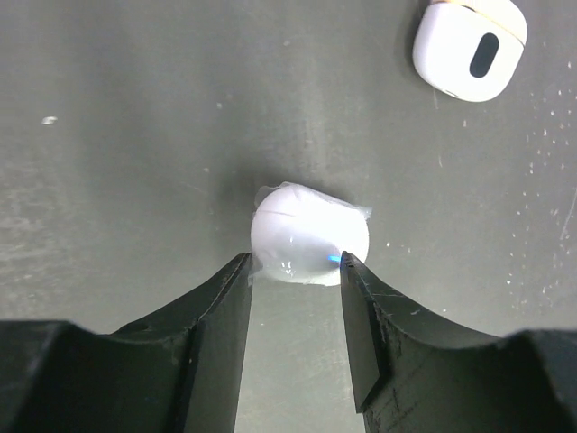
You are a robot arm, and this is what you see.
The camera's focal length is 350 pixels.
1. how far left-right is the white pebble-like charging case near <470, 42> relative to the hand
75 mm right
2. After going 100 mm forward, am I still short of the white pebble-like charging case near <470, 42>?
no
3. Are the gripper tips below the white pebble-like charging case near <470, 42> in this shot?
yes
